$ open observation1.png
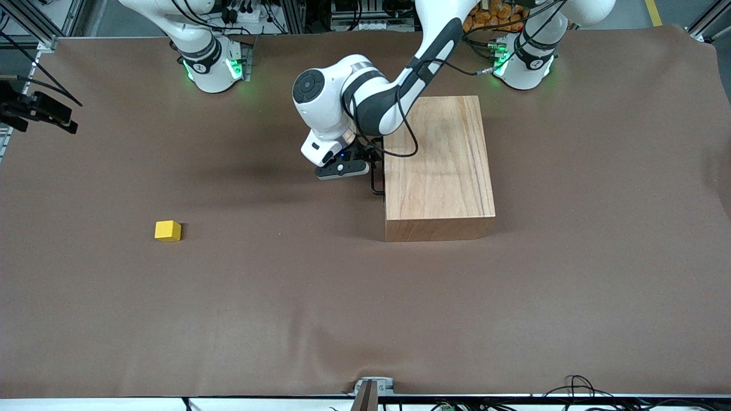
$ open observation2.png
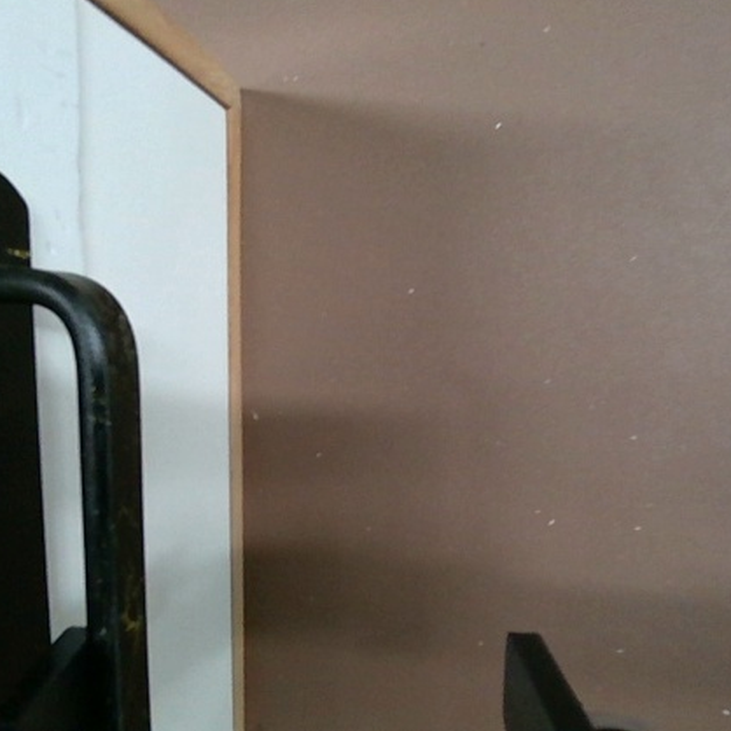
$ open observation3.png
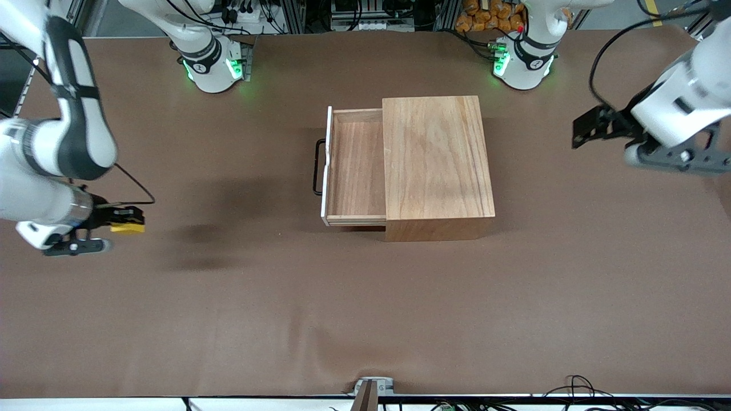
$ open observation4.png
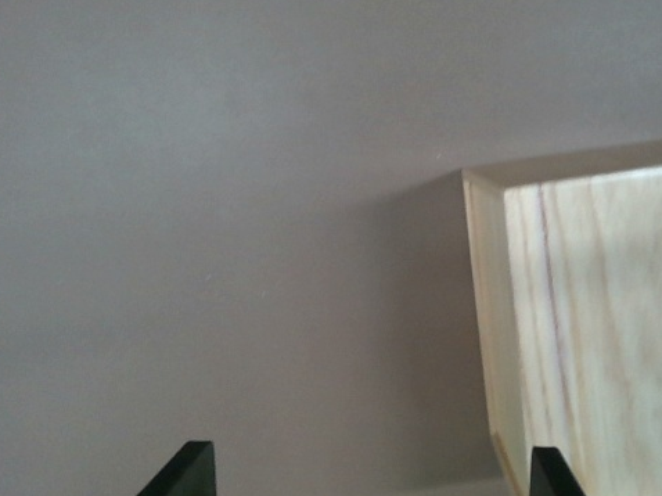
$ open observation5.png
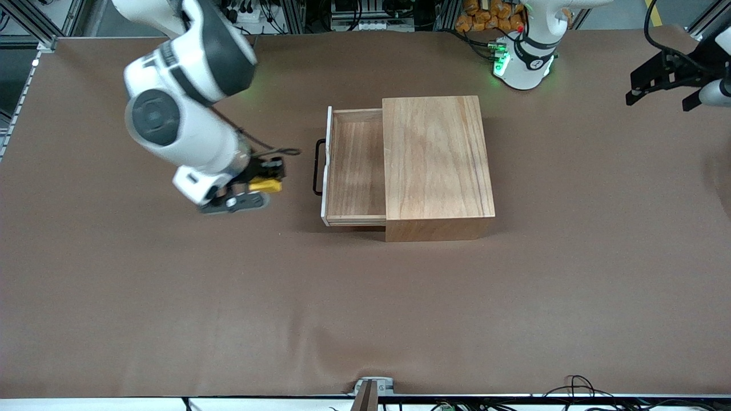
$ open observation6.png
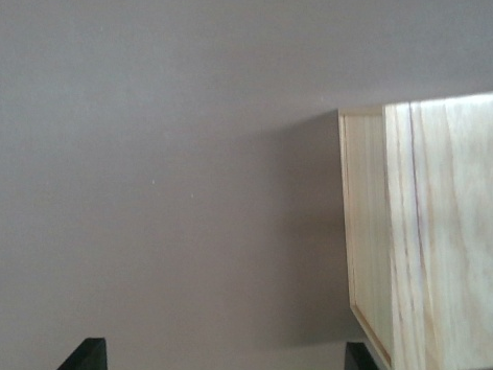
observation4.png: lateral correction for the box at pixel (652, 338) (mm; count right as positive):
213
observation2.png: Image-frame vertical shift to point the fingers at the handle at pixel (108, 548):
up
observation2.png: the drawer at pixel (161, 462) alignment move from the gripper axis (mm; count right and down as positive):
(-55, -39)
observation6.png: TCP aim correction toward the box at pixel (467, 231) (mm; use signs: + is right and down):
(264, -12)
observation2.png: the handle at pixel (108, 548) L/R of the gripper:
left
